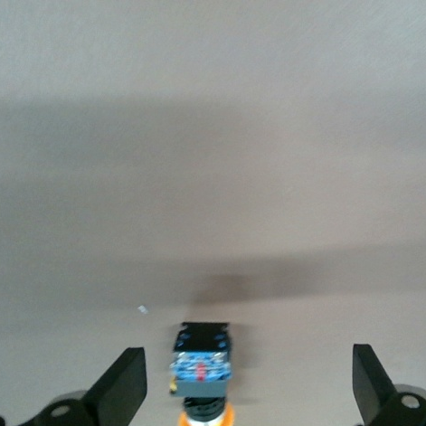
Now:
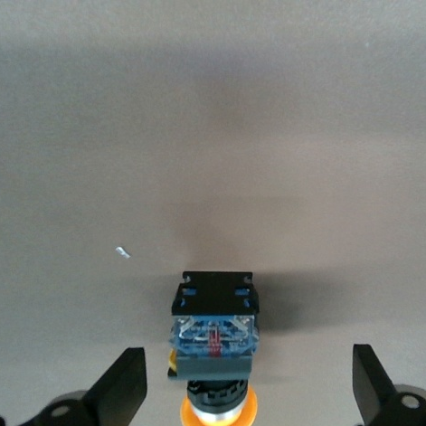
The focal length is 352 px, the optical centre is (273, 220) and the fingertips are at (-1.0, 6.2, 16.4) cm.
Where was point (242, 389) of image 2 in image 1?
[221, 404]
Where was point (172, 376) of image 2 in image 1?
[172, 394]
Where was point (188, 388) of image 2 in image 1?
[184, 403]
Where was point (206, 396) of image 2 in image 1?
[196, 409]
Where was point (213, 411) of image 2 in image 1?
[201, 419]
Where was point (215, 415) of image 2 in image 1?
[203, 423]
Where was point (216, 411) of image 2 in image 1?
[203, 419]
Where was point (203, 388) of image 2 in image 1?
[194, 403]
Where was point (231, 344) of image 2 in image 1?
[212, 371]
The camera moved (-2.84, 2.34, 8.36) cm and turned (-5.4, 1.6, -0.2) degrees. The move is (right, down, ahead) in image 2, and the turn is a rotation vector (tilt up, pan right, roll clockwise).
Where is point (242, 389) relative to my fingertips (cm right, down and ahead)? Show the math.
In image 1: (221, 404)
Lens distortion: small
Without the rotation = (221, 404) rotated by (5.4, -1.6, 0.2) degrees = (213, 364)
Parallax in x = 213 − 242 = -29 px
Pixels from centre = 213 − 273 = -60 px
Depth = (focal length × move right − pixels from centre × move ahead) / parallax = (352 × (-2.84) − (-60) × 8.36) / (-29) = (-999.68 − (-501.6)) / (-29) = -498.08 / (-29) = 17.2 cm
Right of the camera = (x − centre x) × depth / focal length = (242 − 273) × 17.2 / 352 = -1.5 cm
Down from the camera = (y − centre y) × depth / focal length = (389 − 220) × 17.2 / 352 = 8.3 cm
Offset = (right, down, depth) − fingertips = (-1.5, 8.3, 17.2) − (-1.0, 6.2, 16.4) = (-0.5, 2.1, 0.8) cm
Between the fingers? no
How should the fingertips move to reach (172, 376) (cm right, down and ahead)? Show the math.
In image 1: (172, 394)
Lens distortion: small
Without the rotation = (172, 394) rotated by (5.4, -1.6, 0.2) degrees = (165, 355)
Parallax in y = 355 − 376 = -21 px
Pixels from centre = 355 − 220 = 135 px
Depth = (focal length × move down − pixels from centre × move ahead) / parallax = (352 × 2.34 − 135 × 8.36) / (-21) = (823.68 − 1128.6) / (-21) = -304.92 / (-21) = 14.5 cm
Right of the camera = (x − centre x) × depth / focal length = (172 − 273) × 14.5 / 352 = -4.2 cm
Down from the camera = (y − centre y) × depth / focal length = (376 − 220) × 14.5 / 352 = 6.4 cm
Offset = (right, down, depth) − fingertips = (-4.2, 6.4, 14.5) − (-1.0, 6.2, 16.4) = (-3.2, 0.2, -1.9) cm
Between the fingers? maybe
